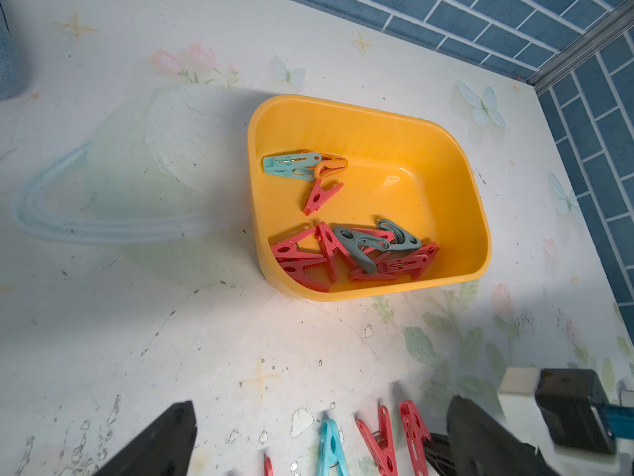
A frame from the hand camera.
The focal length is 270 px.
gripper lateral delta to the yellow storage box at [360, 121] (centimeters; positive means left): -4.1
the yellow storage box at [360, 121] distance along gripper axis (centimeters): 23.9
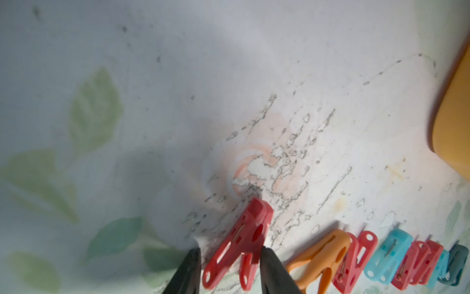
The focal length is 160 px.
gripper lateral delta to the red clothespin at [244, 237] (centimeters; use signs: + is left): -0.7
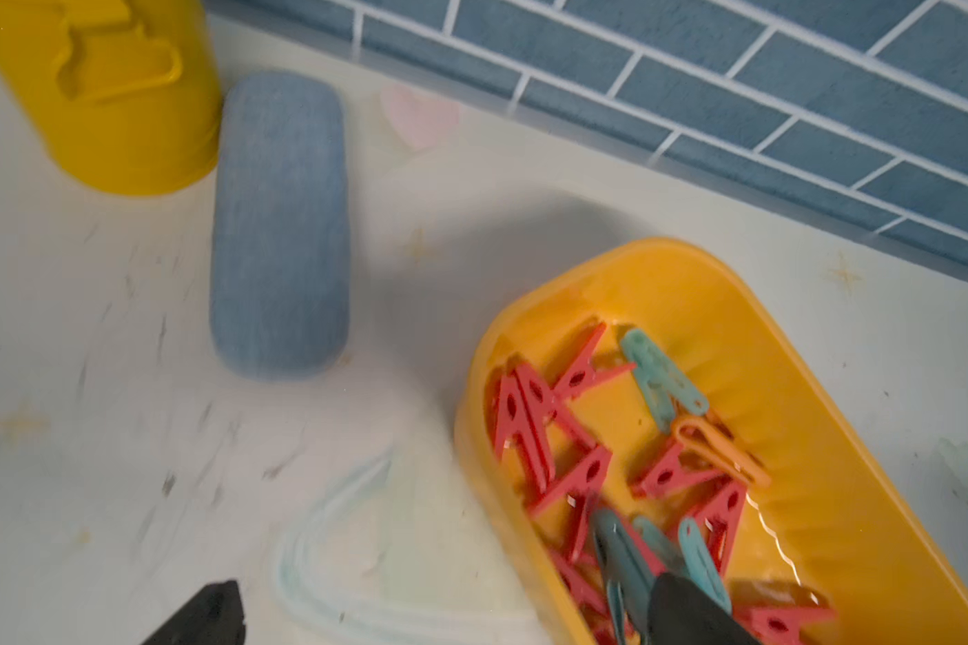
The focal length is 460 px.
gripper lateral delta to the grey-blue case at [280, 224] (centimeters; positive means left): 7.5
